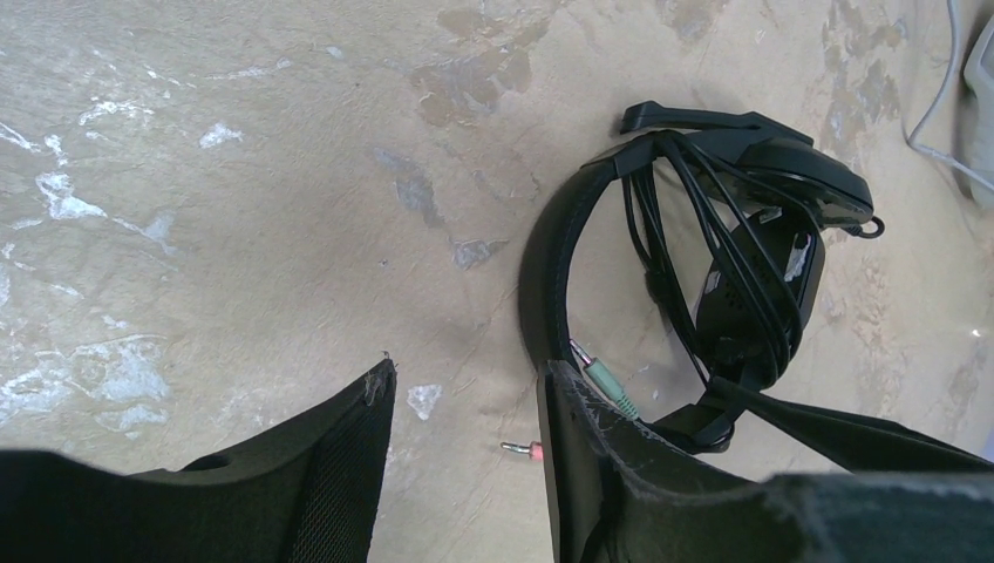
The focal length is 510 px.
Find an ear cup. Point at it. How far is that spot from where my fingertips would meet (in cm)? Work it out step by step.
Where the fingertips would meet: pixel (478, 371), depth ≈ 14.8 cm
Ear cup: pixel (781, 161), depth ≈ 23.5 cm
Forward = object depth − fingertip depth = 23.5 − 14.8 = 8.7 cm
Right of the fingertips ≈ 13.8 cm
Down from the fingertips ≈ -8.4 cm
Total distance = √(forward² + right² + down²) = √(8.7² + 13.8² + (-8.4)²) = 18.3 cm
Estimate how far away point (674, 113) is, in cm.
23.6
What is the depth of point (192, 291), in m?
0.18
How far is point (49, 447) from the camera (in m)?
0.17
